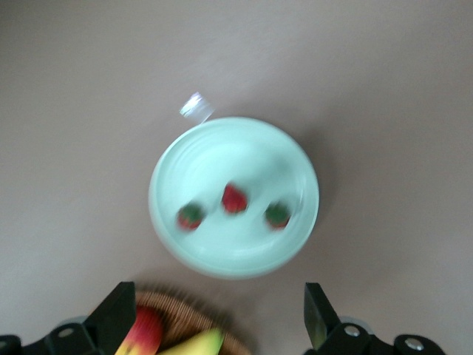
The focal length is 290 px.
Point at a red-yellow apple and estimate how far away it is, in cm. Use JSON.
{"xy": [145, 332], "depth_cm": 36.4}
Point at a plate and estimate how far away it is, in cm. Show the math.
Location: (237, 148)
Edges: (157, 163), (310, 232)
Size in the image = √((310 − 157)² + (232 − 163)²) = 168 px
Real size ≈ 19.9 cm
Distance = focal length × real size ÷ size in the image = 290 × 19.9 ÷ 168 = 34.4 cm
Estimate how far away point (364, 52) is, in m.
0.30
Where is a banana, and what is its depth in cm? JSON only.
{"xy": [194, 345], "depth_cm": 38.2}
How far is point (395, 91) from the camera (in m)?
0.31
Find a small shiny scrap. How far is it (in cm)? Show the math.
Location: (195, 108)
Edges: (189, 119), (206, 100)
Size in the image = √((206 − 189)² + (119 − 100)²) = 25 px
Real size ≈ 2.9 cm
Distance = focal length × real size ÷ size in the image = 290 × 2.9 ÷ 25 = 33.6 cm
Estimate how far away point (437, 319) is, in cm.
39.8
